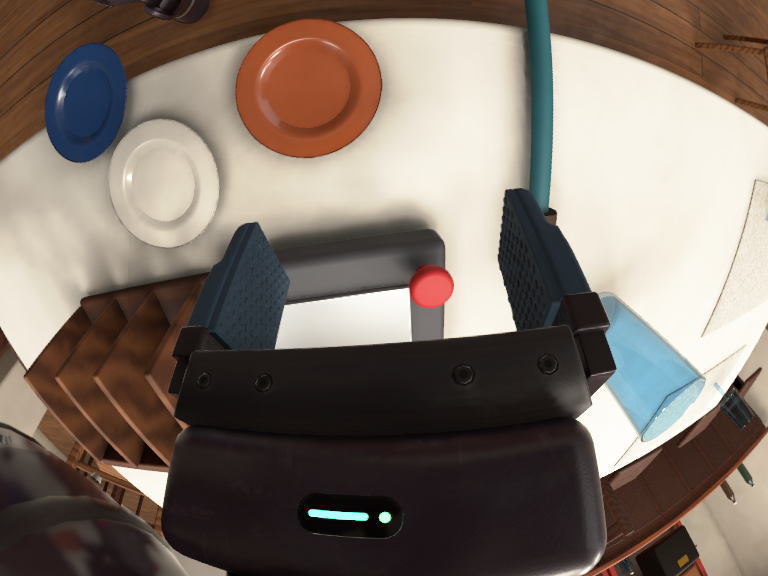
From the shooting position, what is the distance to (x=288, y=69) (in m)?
0.179

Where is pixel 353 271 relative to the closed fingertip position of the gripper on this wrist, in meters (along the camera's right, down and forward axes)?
(-0.021, 0.008, 0.101)

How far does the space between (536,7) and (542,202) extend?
0.513ft

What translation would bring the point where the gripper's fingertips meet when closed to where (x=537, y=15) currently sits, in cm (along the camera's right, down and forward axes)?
(11.2, -17.8, 3.0)

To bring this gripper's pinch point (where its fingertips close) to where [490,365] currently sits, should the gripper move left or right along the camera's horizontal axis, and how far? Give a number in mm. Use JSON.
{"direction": "right", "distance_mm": 22}

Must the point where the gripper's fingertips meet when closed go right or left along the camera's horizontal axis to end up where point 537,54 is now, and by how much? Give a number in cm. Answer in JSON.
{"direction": "right", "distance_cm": 11.2}

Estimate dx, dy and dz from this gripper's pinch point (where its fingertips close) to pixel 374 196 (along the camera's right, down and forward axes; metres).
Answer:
(-0.007, -0.049, 0.110)

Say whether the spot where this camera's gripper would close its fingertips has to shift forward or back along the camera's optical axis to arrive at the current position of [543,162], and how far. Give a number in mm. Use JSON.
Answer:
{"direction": "forward", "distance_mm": 87}

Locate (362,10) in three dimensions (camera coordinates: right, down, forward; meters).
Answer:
(-0.061, -0.782, 0.686)

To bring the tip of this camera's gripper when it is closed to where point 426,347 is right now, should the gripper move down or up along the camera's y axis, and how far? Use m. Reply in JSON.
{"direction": "down", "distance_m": 0.032}

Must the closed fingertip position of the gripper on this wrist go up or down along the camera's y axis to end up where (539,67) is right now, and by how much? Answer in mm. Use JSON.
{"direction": "up", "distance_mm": 141}

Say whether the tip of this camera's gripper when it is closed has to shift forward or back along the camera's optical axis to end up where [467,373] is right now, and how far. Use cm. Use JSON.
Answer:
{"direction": "back", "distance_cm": 6.9}

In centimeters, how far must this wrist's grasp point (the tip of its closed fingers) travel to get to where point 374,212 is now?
12.3

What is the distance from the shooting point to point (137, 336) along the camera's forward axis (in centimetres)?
20.2

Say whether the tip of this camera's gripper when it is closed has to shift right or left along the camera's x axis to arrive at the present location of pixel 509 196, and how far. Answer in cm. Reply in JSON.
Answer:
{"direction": "right", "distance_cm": 4.4}

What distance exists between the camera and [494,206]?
0.841 ft

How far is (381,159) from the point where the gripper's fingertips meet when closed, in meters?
0.121

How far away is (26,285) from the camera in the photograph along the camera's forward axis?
0.216 m
